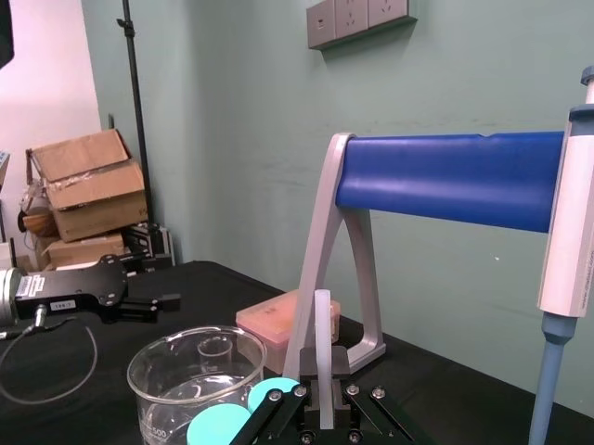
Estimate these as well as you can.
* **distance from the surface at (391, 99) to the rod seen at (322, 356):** 692 mm
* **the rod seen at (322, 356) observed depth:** 154 mm
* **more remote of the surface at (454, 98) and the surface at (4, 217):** the surface at (4, 217)
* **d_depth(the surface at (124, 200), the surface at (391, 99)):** 966 mm
